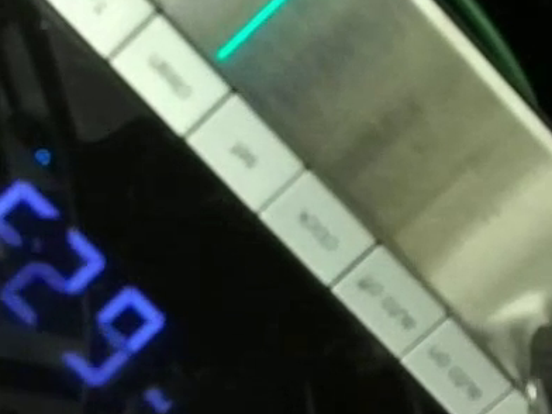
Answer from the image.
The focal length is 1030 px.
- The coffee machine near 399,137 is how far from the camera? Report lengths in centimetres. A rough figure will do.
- about 17 cm
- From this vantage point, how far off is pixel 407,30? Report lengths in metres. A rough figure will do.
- about 0.17 m
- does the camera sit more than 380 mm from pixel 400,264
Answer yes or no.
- no
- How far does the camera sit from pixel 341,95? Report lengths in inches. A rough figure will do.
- about 7 in
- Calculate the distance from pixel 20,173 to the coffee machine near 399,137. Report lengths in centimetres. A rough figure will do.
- about 6 cm
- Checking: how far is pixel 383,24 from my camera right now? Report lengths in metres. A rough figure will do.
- about 0.17 m
